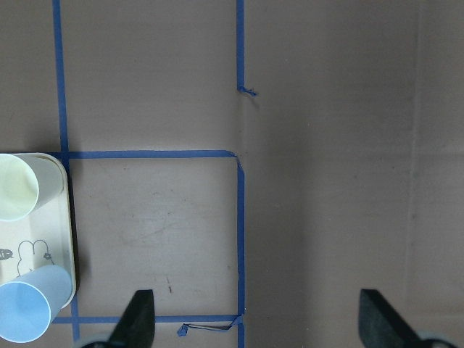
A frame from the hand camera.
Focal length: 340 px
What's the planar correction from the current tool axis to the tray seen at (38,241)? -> 11.4in left / 2.8in down
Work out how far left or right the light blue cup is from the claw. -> 11.5in left
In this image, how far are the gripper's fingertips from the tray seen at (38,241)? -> 16.8in
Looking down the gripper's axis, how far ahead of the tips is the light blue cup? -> 11.2in
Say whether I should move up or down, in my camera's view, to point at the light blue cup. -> Down
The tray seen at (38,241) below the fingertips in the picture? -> No
